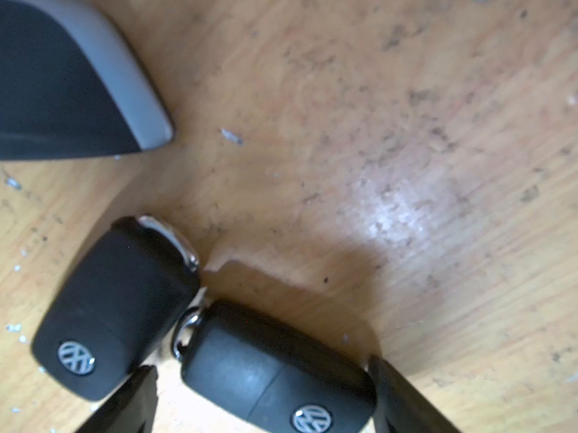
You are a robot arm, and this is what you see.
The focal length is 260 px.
1. Estimate the straight-line distance from the gripper tips to the silver-edged key near (13, 81).
a: 0.105 metres b: 0.200 metres c: 0.055 metres
a
2. At what distance from the camera does the car key near (276, 381) appear?
a: 0.078 metres b: 0.170 metres
a
3. What's the horizontal offset of the car key near (276, 381) from the tool tip in this view (meters)?
0.006 metres right
